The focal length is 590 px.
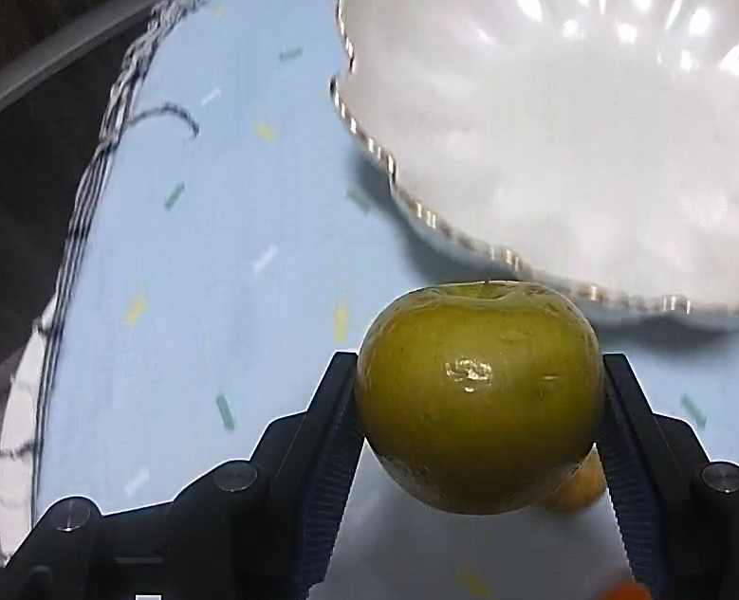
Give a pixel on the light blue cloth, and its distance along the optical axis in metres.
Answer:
(220, 258), 0.268 metres

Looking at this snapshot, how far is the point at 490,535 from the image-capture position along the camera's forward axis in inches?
8.11

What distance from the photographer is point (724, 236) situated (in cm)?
24.0

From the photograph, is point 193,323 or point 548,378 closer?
point 548,378

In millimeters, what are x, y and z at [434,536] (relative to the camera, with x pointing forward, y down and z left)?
(208, 90, -21)

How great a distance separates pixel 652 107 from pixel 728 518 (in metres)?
0.279

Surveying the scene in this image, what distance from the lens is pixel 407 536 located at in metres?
0.210

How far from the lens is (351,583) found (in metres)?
0.203

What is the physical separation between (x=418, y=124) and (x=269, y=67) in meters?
0.110

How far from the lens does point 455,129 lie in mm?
280

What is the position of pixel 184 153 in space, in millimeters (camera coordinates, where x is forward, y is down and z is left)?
(296, -75, 101)

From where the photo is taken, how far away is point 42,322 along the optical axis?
0.264 metres

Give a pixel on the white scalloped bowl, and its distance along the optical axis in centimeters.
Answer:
(618, 116), 28.0 centimeters

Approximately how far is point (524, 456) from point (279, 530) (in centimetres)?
4.0

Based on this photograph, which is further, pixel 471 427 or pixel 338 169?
pixel 338 169

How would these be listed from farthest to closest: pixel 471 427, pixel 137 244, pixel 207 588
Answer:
pixel 137 244
pixel 471 427
pixel 207 588

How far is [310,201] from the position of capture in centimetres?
27.7

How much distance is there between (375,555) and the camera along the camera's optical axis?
20.7 cm

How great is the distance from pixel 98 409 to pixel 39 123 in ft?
1.280

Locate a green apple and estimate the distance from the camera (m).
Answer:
(478, 395), 0.090 m
